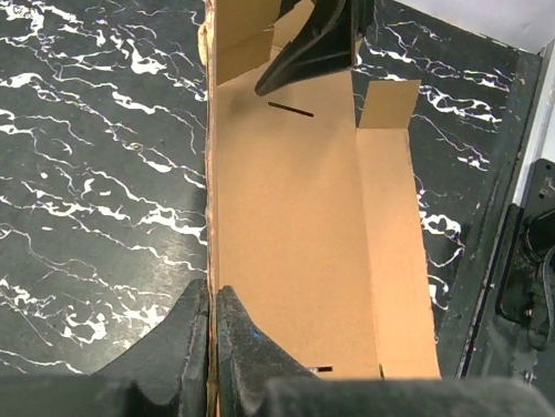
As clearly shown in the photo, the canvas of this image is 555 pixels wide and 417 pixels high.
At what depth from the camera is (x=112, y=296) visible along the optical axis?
0.454 metres

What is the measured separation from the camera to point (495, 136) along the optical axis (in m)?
0.612

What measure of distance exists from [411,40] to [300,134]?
0.761 feet

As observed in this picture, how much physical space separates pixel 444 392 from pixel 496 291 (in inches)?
21.96

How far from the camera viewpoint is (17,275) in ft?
1.449

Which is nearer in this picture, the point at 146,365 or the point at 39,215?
the point at 146,365

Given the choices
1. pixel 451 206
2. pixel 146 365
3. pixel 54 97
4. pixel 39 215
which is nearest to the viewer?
pixel 146 365

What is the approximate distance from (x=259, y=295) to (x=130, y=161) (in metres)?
0.204

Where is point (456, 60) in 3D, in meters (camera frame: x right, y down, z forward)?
(0.223, -0.185, 0.641)

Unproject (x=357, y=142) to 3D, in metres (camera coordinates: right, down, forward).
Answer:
(0.086, -0.072, 0.549)

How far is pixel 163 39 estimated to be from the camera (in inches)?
22.39

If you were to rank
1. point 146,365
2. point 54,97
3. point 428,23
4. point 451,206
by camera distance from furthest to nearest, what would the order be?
1. point 428,23
2. point 451,206
3. point 54,97
4. point 146,365

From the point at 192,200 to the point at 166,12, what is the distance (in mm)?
246

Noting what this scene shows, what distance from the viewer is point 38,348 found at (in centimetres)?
42.3

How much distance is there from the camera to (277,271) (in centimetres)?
45.7

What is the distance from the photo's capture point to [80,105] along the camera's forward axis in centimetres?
51.9

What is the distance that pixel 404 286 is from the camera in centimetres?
50.1

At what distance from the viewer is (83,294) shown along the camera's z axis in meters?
0.449

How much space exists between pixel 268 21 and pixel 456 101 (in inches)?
12.53

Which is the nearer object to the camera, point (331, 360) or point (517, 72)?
point (331, 360)

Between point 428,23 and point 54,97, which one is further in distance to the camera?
point 428,23

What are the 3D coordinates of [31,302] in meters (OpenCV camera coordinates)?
(-0.239, 0.091, 0.436)

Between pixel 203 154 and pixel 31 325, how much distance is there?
0.249 meters
